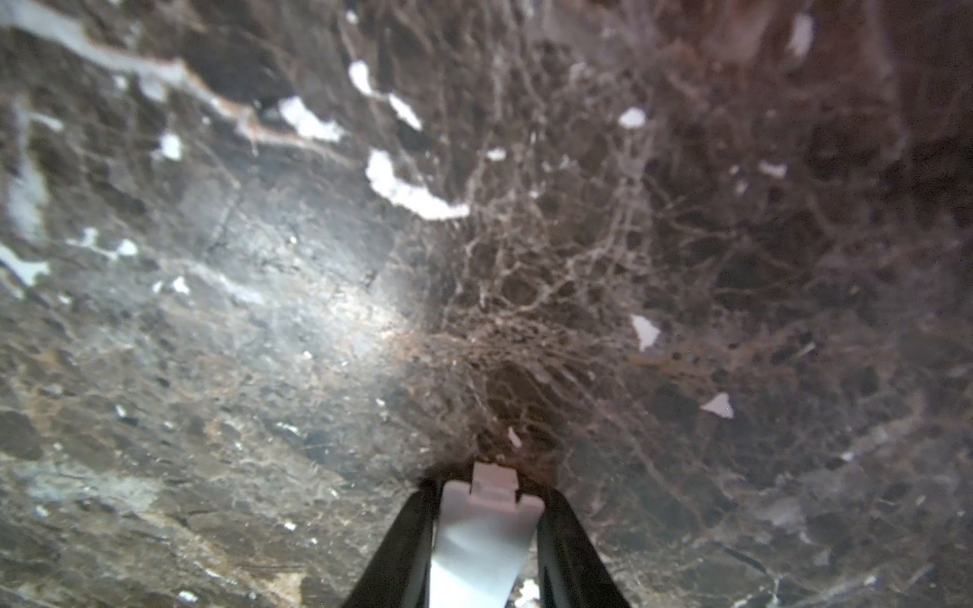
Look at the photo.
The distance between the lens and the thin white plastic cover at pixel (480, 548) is 9 centimetres.
